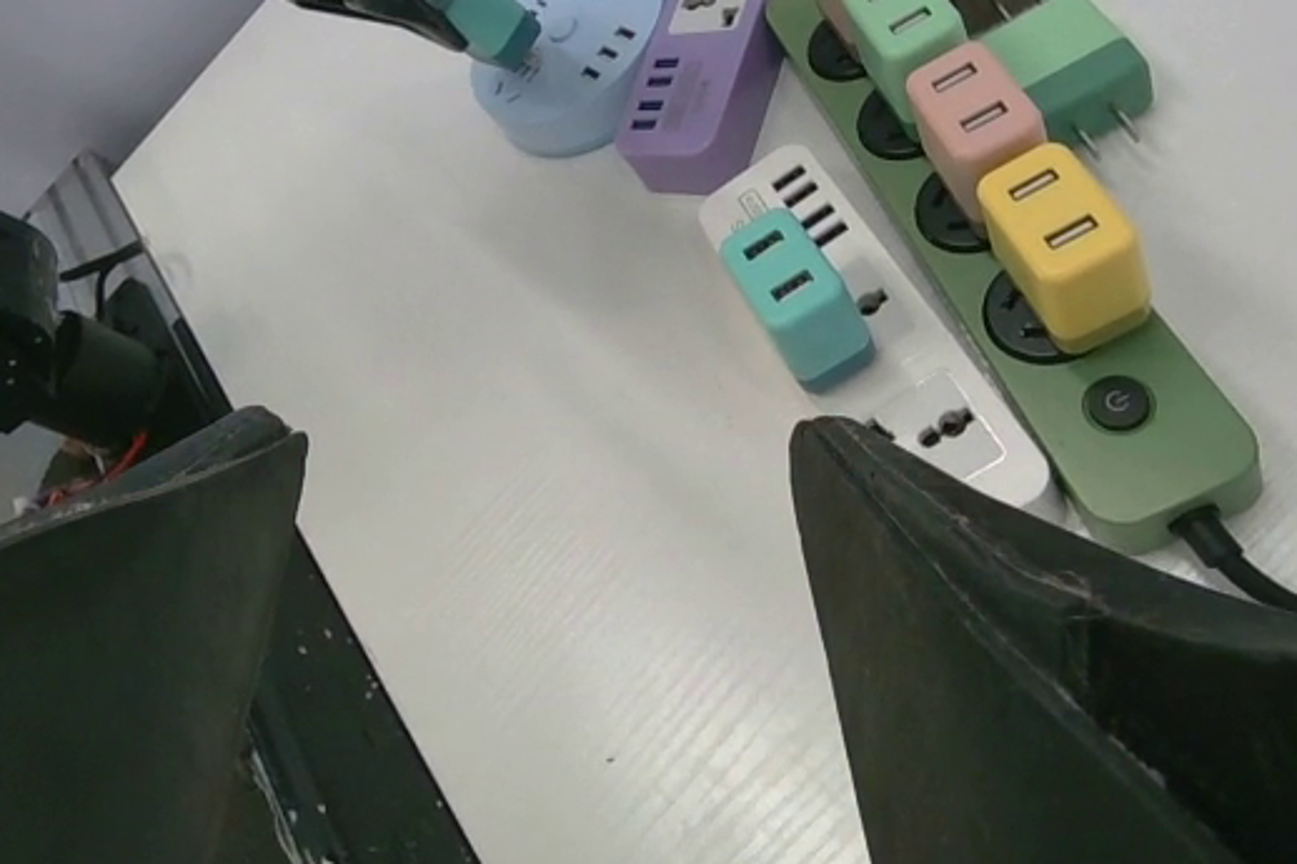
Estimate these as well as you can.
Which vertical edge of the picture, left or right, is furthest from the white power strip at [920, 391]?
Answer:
left
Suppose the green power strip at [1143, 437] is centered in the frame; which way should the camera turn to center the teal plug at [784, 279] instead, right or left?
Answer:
left
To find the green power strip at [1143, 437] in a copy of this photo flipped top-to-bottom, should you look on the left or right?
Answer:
right
